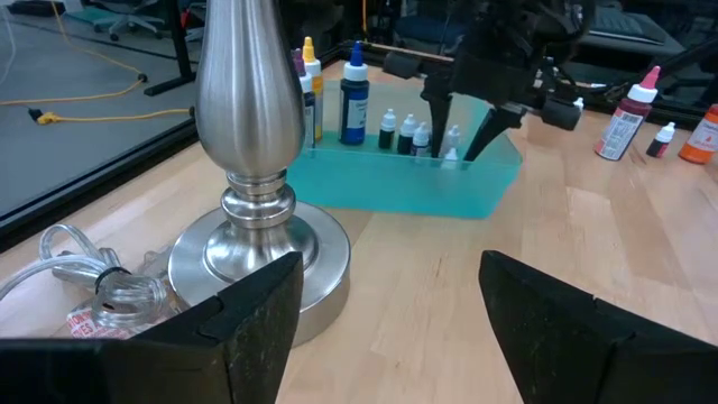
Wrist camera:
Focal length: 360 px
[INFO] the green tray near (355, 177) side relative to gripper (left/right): left
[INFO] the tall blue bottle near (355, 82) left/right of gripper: left
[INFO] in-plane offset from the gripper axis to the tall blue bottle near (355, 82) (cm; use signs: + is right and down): -2.0, -4.6
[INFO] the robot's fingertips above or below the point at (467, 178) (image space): below
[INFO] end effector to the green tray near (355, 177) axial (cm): 22.6
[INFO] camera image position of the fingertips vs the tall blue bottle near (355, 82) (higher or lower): lower
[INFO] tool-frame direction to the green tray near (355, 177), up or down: down
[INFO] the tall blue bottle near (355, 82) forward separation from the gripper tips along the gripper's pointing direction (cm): 34.6
